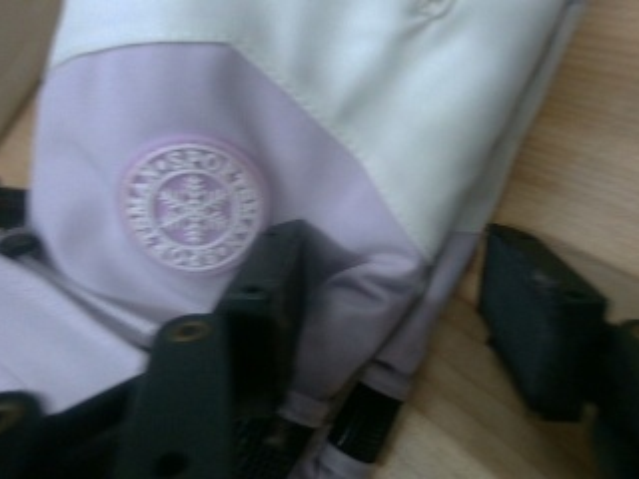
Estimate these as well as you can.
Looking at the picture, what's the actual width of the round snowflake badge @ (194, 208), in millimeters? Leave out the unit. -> 30
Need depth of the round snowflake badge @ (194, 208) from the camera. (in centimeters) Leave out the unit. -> 9.2
